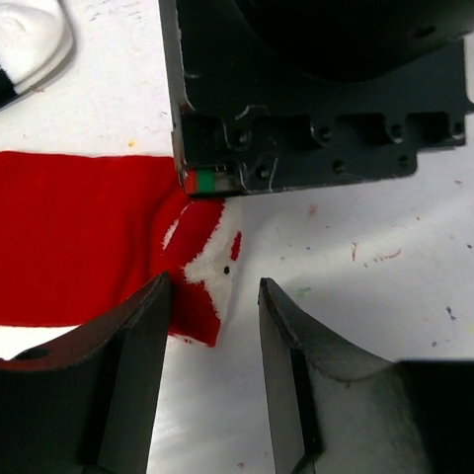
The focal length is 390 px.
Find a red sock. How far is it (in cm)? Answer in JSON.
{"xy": [30, 239], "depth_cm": 17.5}
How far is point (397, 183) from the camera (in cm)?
18.6
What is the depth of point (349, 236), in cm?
18.2
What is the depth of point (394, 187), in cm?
18.6
